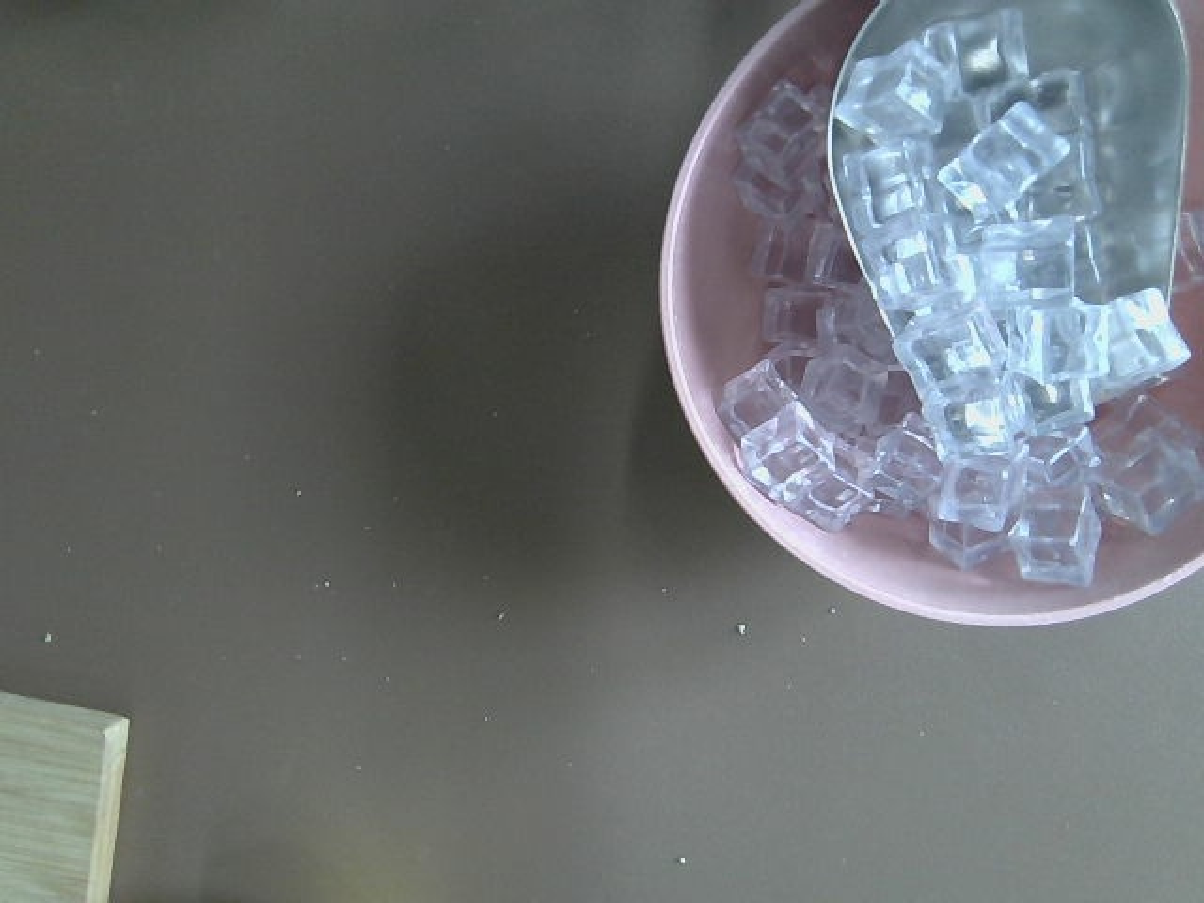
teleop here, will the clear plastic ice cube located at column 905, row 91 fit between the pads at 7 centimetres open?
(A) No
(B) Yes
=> B
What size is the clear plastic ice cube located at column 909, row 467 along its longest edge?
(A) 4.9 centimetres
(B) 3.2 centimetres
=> B
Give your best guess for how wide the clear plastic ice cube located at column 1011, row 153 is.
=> 2.0 centimetres
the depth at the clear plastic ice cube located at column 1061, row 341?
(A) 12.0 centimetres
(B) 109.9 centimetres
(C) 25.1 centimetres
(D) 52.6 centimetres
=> C
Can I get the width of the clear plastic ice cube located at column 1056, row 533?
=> 2.5 centimetres
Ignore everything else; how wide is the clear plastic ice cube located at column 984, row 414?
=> 2.9 centimetres
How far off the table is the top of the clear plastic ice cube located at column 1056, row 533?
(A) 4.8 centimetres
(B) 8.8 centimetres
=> B
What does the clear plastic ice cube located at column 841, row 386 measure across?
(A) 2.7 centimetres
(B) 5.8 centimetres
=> A
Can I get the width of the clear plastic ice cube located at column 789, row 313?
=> 2.0 centimetres
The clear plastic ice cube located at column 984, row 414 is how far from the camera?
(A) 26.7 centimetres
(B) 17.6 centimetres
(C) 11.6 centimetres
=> A
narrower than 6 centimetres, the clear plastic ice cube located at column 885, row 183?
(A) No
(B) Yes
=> B
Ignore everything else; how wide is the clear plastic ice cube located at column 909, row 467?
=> 2.0 centimetres
